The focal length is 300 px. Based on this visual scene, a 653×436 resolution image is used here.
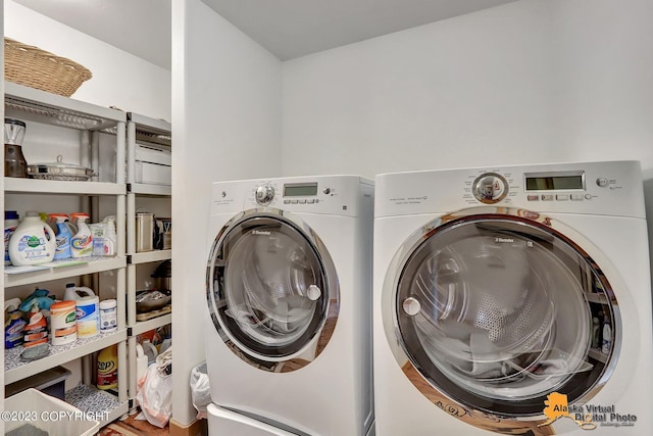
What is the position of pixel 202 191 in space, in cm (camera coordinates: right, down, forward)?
(-61, -13, 150)

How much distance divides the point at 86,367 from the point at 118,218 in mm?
967

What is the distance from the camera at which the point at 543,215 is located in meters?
0.78

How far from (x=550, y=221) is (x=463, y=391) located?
52 centimetres

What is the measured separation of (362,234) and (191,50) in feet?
3.93

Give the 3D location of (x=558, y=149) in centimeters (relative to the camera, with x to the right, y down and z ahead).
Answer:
(110, -32, 144)

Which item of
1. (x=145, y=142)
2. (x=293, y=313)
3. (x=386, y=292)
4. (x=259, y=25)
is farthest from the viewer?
(x=145, y=142)

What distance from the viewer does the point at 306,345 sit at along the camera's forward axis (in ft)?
3.39

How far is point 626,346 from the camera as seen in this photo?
0.72 meters

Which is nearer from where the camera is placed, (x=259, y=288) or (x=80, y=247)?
(x=259, y=288)

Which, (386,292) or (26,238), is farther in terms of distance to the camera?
(26,238)

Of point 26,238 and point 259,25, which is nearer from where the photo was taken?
point 26,238

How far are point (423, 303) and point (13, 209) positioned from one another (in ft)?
6.65

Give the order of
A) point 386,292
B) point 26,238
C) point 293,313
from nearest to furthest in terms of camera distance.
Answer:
point 386,292, point 293,313, point 26,238

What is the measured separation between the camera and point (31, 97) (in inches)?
51.6

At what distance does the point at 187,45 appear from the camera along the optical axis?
140 centimetres

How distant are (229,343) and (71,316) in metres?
0.94

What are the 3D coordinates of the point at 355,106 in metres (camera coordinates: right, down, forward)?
(0.18, -0.69, 1.88)

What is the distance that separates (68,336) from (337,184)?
5.04ft

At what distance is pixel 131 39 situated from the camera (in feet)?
6.25

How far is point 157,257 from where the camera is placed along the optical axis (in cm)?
184

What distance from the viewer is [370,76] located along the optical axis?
6.04 ft

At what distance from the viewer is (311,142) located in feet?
6.64
